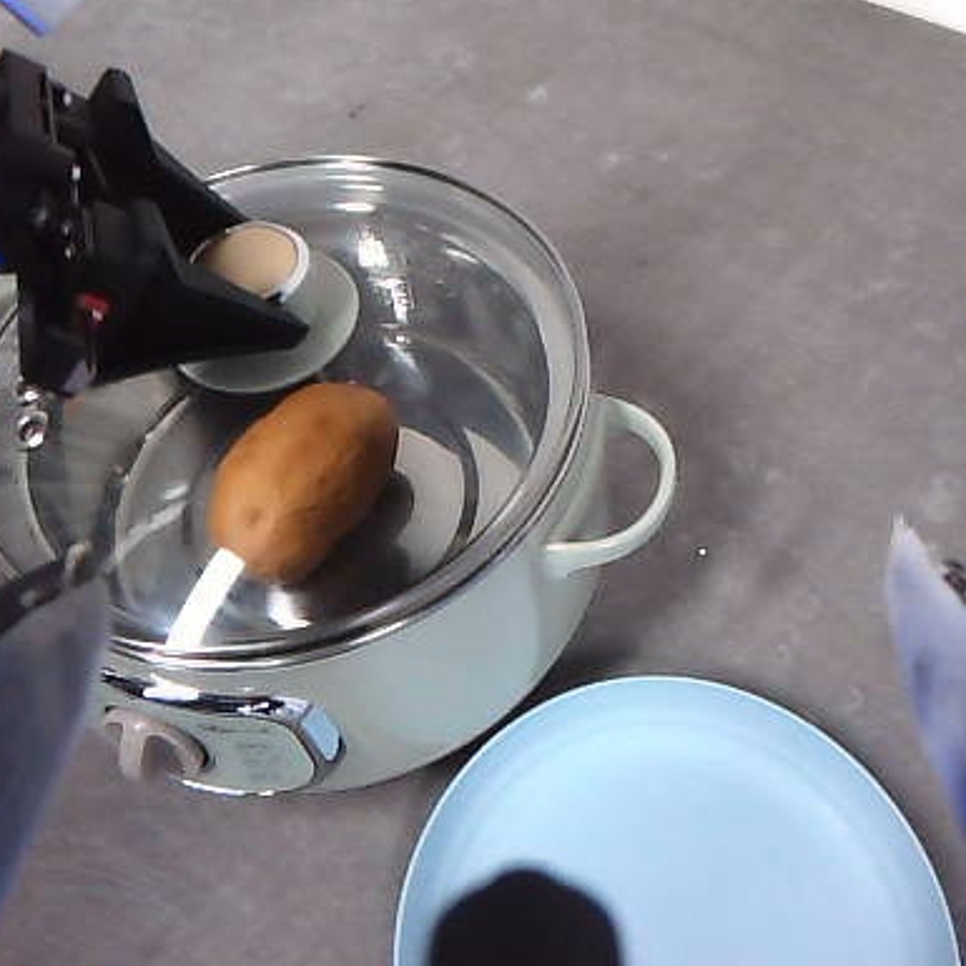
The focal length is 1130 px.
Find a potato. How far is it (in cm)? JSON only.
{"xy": [299, 477], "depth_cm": 45.3}
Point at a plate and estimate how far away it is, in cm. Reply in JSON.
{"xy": [688, 844], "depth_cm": 44.6}
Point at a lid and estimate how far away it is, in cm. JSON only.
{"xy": [465, 339], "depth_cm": 51.1}
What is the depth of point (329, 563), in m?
0.502
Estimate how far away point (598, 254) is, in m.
0.651
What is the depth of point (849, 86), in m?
0.723
